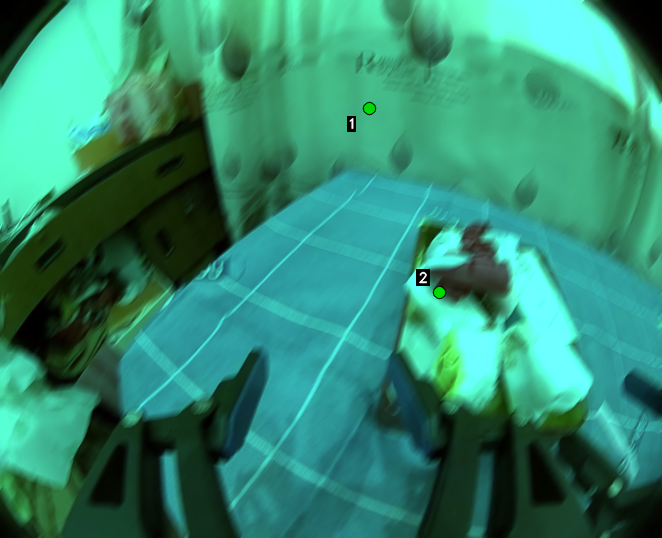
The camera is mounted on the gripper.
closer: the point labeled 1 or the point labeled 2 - The point labeled 2.
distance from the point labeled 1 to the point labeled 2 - 457 mm.
